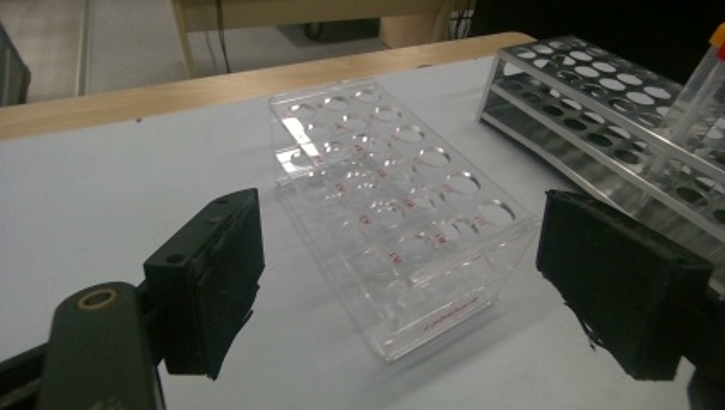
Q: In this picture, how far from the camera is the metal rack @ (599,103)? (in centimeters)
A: Approximately 26.3 centimeters.
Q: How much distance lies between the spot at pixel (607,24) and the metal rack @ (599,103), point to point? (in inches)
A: Approximately 40.1 inches.
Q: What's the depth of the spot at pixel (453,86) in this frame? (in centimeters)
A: Approximately 42.4 centimeters.
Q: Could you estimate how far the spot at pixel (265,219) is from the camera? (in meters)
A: Approximately 0.258 meters.
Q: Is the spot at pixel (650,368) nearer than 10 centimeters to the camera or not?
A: Yes.
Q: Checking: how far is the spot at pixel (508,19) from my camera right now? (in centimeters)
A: Approximately 131.6 centimeters.
